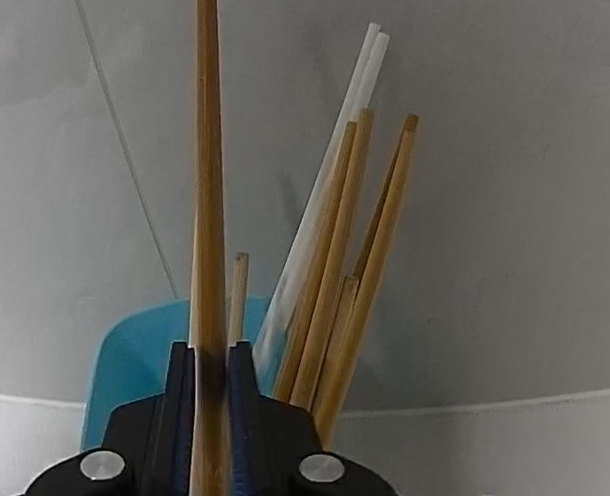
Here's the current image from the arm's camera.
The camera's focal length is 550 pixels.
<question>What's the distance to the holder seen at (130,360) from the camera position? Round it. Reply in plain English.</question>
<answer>22 centimeters, roughly.</answer>
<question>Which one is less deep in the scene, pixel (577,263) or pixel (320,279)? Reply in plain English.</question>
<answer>Pixel (320,279) is closer.</answer>
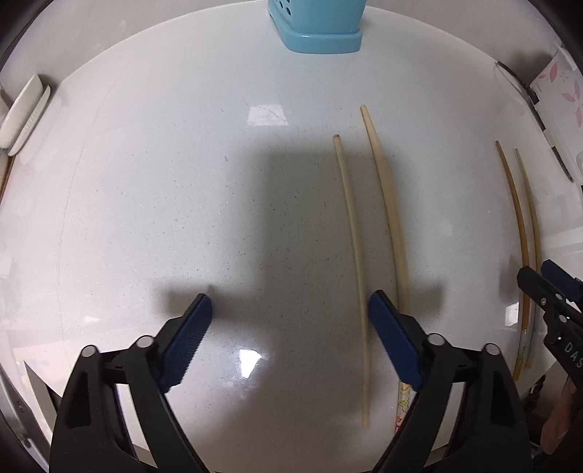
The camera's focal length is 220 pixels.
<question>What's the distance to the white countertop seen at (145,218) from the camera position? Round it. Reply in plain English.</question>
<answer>13 centimeters, roughly.</answer>
